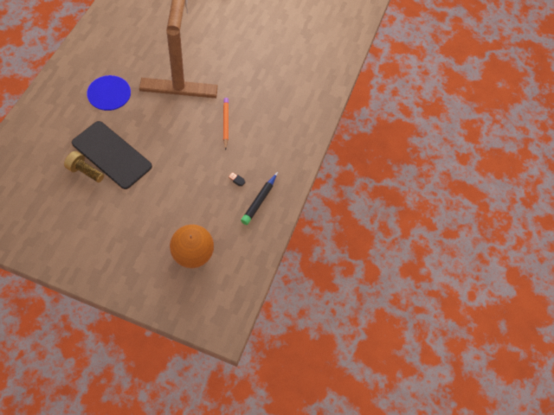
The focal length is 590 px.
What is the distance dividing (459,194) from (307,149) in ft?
2.981

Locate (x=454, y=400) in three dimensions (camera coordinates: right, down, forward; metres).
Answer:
(0.488, 0.533, 1.619)

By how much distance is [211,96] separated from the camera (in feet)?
4.019

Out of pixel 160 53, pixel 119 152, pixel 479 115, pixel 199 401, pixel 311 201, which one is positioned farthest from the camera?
pixel 479 115

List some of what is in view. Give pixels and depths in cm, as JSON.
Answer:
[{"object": "marker", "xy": [258, 201], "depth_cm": 111.2}, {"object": "bolt", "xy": [80, 165], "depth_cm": 110.2}, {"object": "pen", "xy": [225, 121], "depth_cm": 119.5}, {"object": "coaster", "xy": [108, 92], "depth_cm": 121.1}]

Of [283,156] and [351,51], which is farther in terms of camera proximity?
[351,51]

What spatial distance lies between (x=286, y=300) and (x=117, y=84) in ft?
2.637

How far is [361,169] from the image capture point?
1.937 metres

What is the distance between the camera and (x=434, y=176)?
6.391 feet

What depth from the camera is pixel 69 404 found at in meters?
1.531

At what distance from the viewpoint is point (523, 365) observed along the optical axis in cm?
168.2

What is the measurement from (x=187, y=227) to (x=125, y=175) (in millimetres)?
195

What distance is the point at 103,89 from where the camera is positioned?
3.981ft

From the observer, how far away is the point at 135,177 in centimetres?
112.1

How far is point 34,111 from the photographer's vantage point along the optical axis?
1180 millimetres

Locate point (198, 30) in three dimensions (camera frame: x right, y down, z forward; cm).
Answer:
(-17.5, -39.6, 131.3)

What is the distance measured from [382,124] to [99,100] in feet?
3.616

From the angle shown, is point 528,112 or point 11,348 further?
point 528,112
